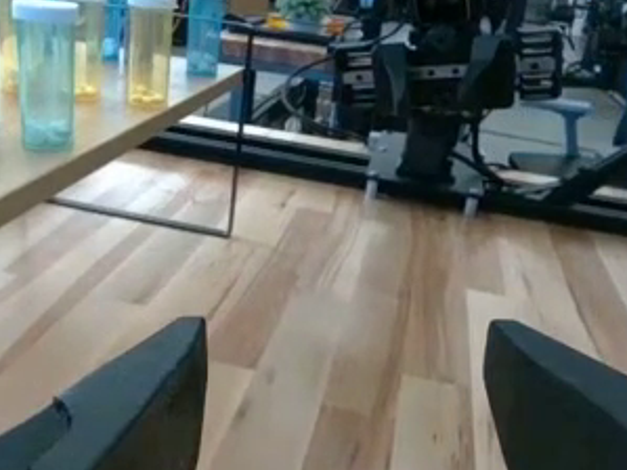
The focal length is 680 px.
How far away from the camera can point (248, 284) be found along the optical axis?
0.51 meters

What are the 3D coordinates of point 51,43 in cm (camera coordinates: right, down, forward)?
(-10.8, -7.9, 27.5)

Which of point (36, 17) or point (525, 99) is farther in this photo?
point (525, 99)

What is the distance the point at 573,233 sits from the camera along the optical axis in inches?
27.66

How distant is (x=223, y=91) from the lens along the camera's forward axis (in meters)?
0.49

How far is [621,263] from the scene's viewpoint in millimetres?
646

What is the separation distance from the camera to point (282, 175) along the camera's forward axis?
0.76m

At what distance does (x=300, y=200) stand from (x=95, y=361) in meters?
0.33

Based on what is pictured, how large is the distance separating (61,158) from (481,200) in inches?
20.67

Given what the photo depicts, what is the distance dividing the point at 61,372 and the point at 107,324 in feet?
0.19

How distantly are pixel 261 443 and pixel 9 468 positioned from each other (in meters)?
0.30

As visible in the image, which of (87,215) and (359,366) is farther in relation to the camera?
(87,215)

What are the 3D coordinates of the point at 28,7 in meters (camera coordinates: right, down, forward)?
(-0.114, -0.091, 0.267)

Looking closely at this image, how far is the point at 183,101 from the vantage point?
0.41 meters

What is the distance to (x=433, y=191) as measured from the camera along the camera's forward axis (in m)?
0.72

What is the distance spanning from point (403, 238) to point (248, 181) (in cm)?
18.7

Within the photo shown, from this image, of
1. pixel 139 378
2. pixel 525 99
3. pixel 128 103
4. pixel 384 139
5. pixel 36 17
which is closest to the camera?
pixel 139 378

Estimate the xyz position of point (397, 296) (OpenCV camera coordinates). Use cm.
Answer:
(6.4, 4.7, 52.2)

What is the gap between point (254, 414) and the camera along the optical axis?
372mm

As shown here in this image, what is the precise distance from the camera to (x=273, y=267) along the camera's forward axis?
54.1 centimetres

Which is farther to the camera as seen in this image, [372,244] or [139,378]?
[372,244]

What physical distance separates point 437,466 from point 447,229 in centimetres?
34.3

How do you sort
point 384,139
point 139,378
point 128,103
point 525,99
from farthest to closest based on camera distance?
point 384,139, point 525,99, point 128,103, point 139,378
